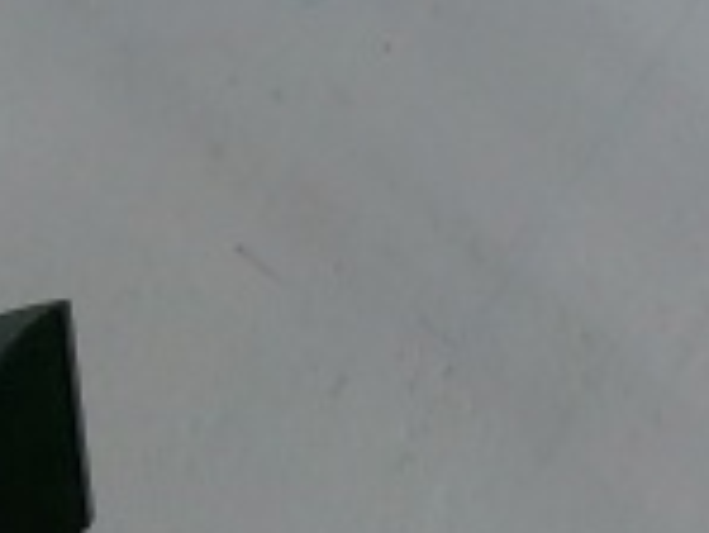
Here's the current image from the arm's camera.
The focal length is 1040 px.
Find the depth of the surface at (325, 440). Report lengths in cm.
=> 28.0 centimetres or so.
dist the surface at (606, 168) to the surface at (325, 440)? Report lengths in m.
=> Roughly 0.108 metres in a straight line.
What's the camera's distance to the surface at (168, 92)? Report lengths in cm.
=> Estimated at 27.7 centimetres.
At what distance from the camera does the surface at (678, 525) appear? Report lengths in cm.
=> The surface at (678, 525) sits about 28.8 centimetres away.
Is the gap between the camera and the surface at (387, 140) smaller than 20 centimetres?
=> No
